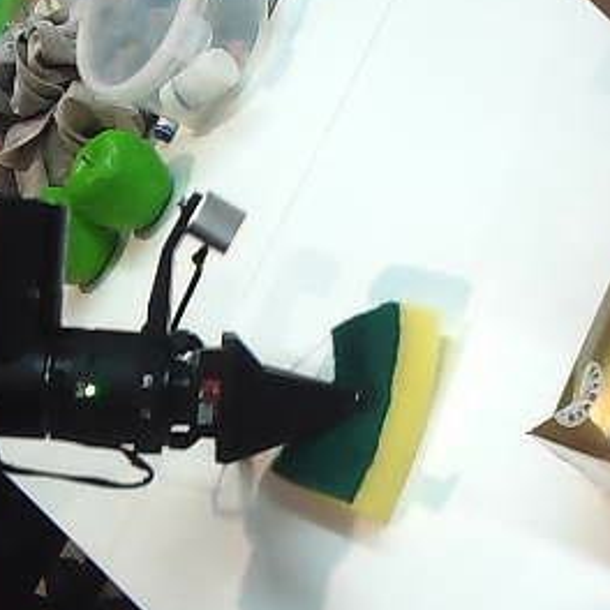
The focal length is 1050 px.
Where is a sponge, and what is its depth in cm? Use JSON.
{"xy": [359, 463], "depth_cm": 51.7}
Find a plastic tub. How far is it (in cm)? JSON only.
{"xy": [188, 12], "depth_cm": 81.0}
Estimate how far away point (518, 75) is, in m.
0.576
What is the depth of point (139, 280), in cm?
85.2
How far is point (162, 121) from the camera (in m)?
0.936
